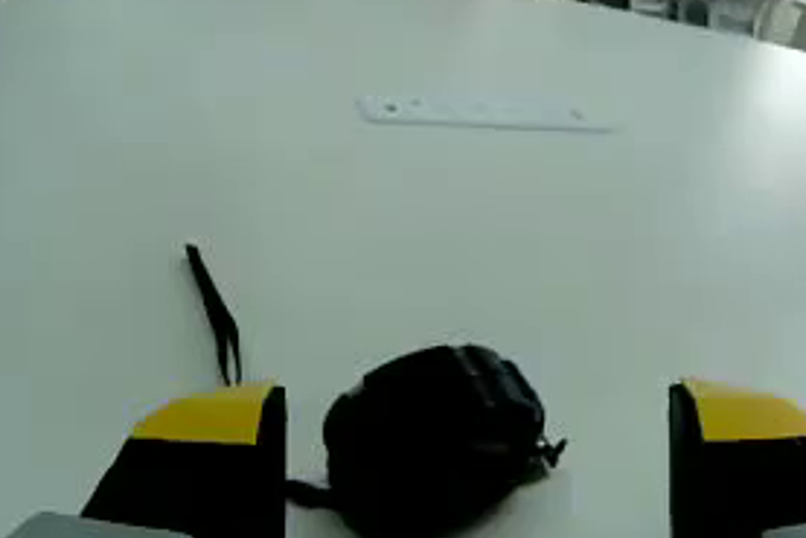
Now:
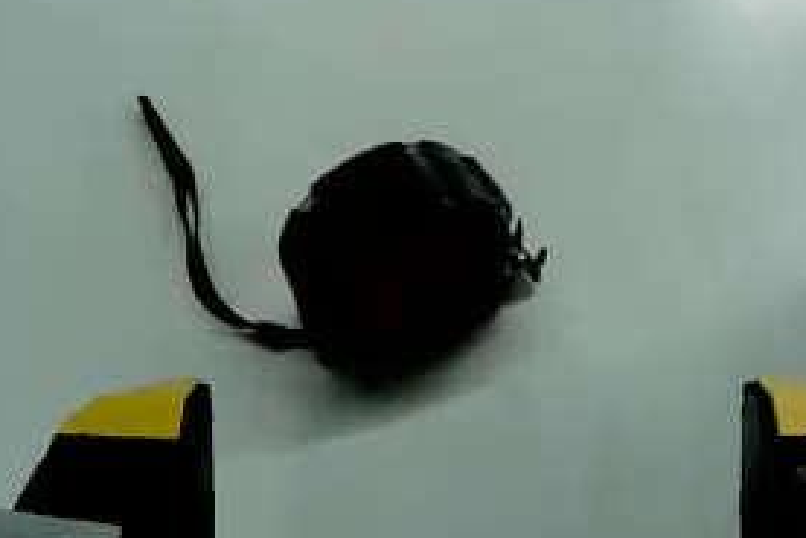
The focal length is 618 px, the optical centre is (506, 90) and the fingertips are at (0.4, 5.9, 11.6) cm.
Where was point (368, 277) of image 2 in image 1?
[409, 456]
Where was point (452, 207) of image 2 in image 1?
[493, 409]
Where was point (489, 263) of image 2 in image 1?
[518, 456]
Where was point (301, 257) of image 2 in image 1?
[342, 432]
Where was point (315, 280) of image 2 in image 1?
[352, 453]
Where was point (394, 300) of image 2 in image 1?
[429, 477]
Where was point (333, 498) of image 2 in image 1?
out of view
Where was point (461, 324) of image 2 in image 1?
[484, 500]
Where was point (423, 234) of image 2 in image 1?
[465, 422]
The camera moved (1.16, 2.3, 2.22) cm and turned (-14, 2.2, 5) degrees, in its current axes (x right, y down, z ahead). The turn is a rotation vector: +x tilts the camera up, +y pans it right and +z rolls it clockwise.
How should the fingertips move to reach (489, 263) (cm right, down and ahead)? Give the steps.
Same point in image 1: (518, 456)
Lens distortion: too large to triangulate
Depth by eye ≈ 21.9 cm
Right of the camera ≈ -0.6 cm
Down from the camera ≈ 6.3 cm
Offset = (right, down, depth) − fingertips = (-0.6, 6.3, 21.9) − (0.4, 5.9, 11.6) = (-1.0, 0.4, 10.3) cm
If I closed now, would that point be between the fingertips? no
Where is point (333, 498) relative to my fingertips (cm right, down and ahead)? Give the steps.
Same point in image 1: out of view, so can't triangulate
Depth by eye ≈ 17.9 cm
Right of the camera ≈ -6.2 cm
Down from the camera ≈ 14.6 cm
Offset = (right, down, depth) − fingertips = (-6.2, 14.6, 17.9) − (0.4, 5.9, 11.6) = (-6.6, 8.7, 6.3) cm
If I closed now, would that point be between the fingertips? no
